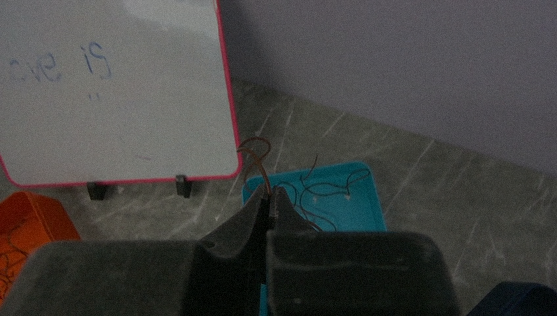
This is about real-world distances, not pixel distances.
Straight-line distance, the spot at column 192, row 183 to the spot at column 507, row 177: 49.3 cm.
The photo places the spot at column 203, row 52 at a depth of 37.5 cm.
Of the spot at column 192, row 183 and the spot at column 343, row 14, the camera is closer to the spot at column 343, row 14.
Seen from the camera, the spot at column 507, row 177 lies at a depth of 42.9 cm.
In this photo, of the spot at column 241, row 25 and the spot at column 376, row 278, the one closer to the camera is the spot at column 376, row 278.
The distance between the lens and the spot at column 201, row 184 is 47.0 cm.
